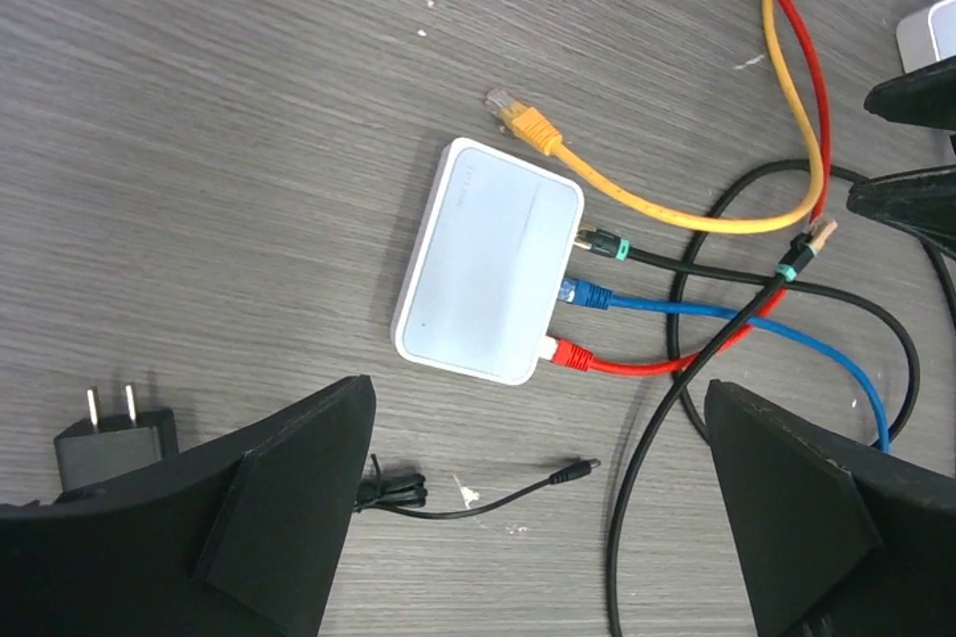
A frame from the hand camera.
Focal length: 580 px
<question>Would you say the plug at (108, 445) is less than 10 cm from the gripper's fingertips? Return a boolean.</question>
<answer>False</answer>
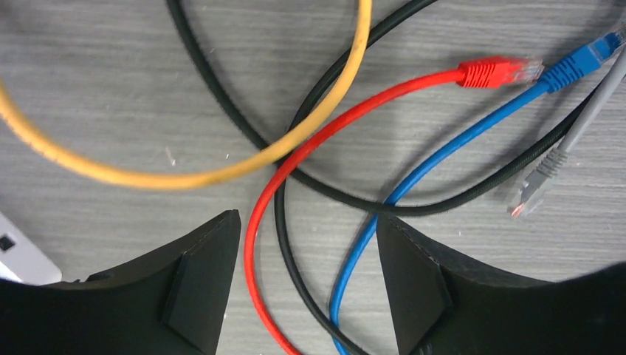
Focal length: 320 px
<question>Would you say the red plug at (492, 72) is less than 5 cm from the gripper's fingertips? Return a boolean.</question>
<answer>False</answer>
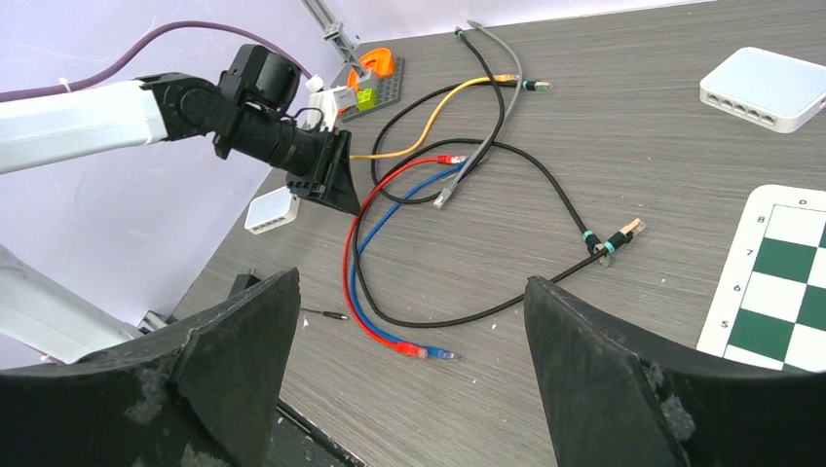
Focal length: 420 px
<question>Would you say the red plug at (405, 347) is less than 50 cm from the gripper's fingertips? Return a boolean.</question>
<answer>True</answer>
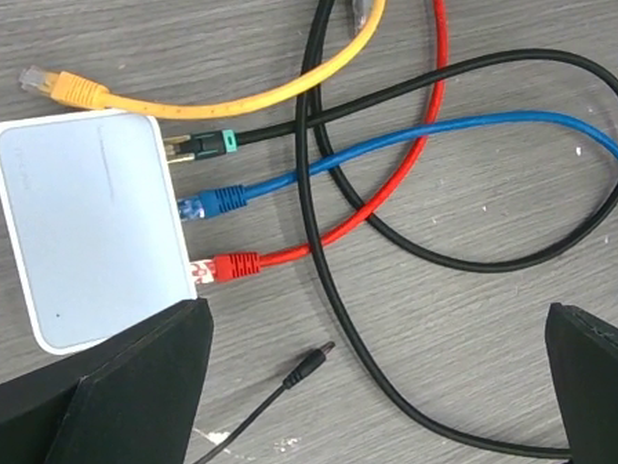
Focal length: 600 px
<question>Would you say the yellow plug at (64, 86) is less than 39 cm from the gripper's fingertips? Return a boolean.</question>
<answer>True</answer>
